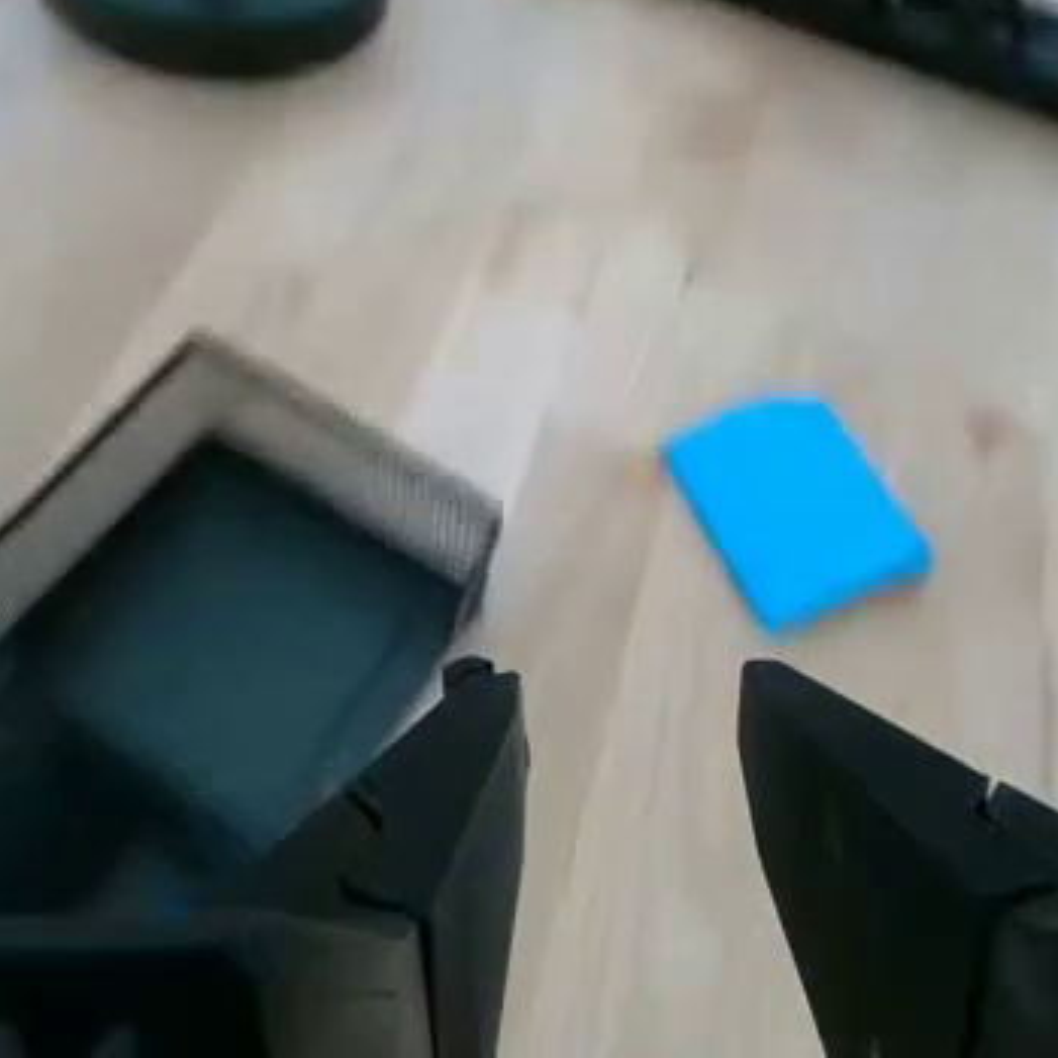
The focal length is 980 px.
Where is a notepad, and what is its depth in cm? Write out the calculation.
Pixel: (792, 507)
Edge pixels: (736, 408), (855, 602)
Apparent size = √((855 − 736)² + (602 − 408)²) = 228 px
True size ≈ 8.0 cm
Distance = focal length × true size / apparent size = 980 × 8.0 / 228 = 34.4 cm
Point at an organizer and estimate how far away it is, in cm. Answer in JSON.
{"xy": [210, 616], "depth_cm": 28.5}
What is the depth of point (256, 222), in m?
0.368
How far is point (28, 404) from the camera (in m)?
0.313
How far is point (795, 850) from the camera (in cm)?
8.8
